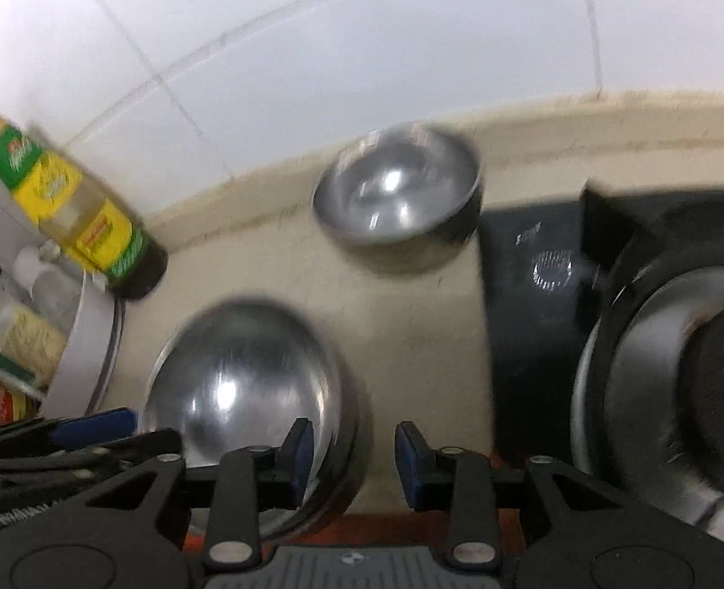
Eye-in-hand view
**Question:** I want to know how far the spot at 171,385 is from the camera. I need it in mm. Roughly is fine. Digits only.
**Answer:** 169

**Question:** In this picture, how far from the camera is the spot at 376,467 (mm)? Roughly is fine. Digits only.
**Answer:** 209

**Question:** Answer this for the image: the spot at 493,389 closer to the camera than the spot at 411,552? Reply YES or NO.
**Answer:** NO

**Question:** What's the depth of the spot at 487,299 in this frame (mm)? Roughly is fine. Digits only.
**Answer:** 242

**Question:** Let me know the depth of the spot at 491,84. I need it in mm. Roughly is fine. Digits only.
**Answer:** 273

**Question:** In the actual world, the spot at 376,467 is how far from the spot at 171,385 (mm)? Roughly is fine. Digits only.
**Answer:** 114

**Question:** How much distance separates the camera from the spot at 536,283 (mm)? Roughly is fine. Digits only.
**Answer:** 235

